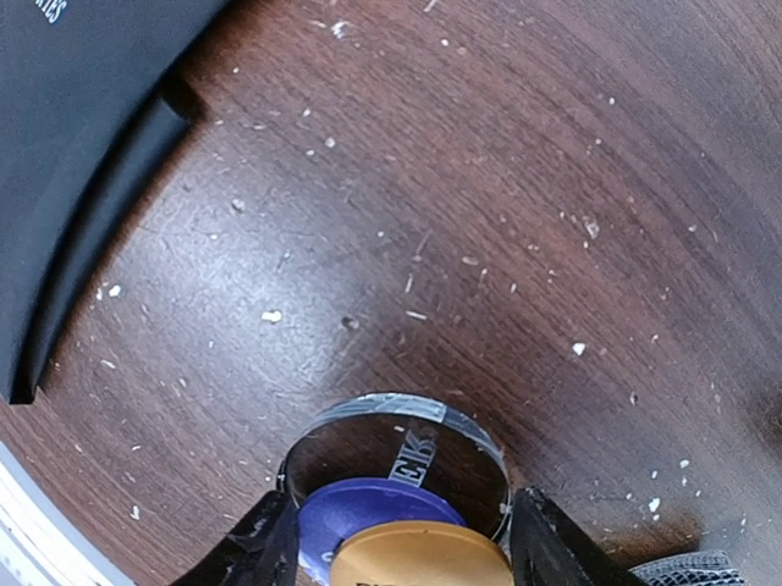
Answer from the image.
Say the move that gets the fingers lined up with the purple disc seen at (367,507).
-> 0.3 inches left, then 0.6 inches up
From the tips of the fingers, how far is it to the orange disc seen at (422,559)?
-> 0.9 inches
